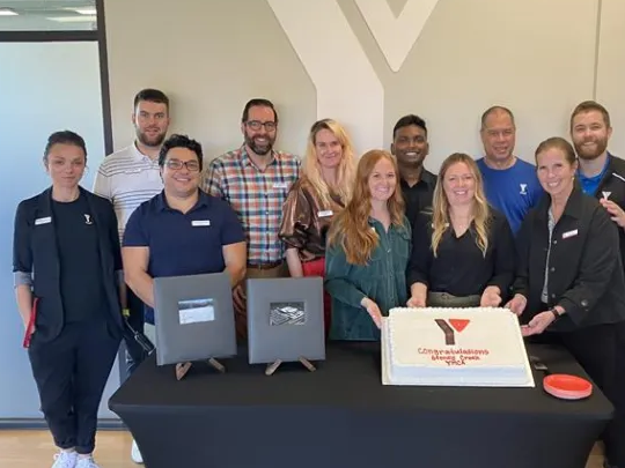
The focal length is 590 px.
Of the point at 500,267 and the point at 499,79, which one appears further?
the point at 499,79

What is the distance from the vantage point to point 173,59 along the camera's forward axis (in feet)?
10.1

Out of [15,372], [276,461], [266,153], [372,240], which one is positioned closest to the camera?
[276,461]

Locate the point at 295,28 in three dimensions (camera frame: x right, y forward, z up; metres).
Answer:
(-0.08, 3.02, 1.04)

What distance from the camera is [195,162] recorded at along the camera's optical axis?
2402 millimetres

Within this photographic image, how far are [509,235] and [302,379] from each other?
1.03m

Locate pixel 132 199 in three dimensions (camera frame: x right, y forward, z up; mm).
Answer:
(-847, 2851, 163)

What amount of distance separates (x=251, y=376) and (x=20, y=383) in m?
2.15

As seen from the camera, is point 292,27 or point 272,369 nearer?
point 272,369

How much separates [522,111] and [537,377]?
1.65 m

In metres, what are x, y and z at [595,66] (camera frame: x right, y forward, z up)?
(1.42, 2.90, 0.84)

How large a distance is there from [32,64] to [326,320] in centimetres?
205

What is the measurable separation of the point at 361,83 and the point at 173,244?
51.5 inches

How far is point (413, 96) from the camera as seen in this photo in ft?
9.88

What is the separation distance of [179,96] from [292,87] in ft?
1.91

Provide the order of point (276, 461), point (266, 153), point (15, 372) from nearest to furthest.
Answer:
point (276, 461)
point (266, 153)
point (15, 372)

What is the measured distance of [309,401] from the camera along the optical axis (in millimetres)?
1679

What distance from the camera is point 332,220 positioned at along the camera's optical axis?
243 centimetres

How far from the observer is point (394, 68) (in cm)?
301

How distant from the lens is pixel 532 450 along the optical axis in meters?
1.63

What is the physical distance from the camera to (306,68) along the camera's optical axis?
9.97 ft

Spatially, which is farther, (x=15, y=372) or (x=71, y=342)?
(x=15, y=372)

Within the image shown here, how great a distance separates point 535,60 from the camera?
116 inches
